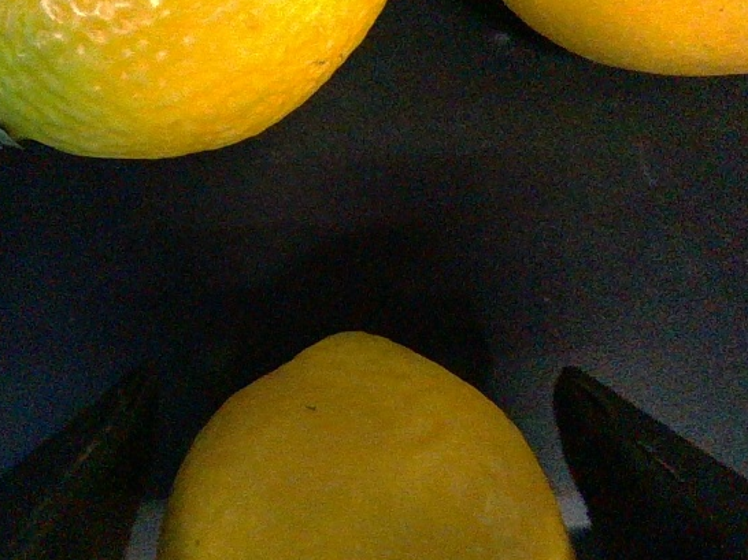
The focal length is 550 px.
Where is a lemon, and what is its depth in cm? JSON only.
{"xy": [359, 466], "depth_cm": 6.7}
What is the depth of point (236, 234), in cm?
11.5
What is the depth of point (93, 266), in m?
0.115
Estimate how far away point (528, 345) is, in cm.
11.1
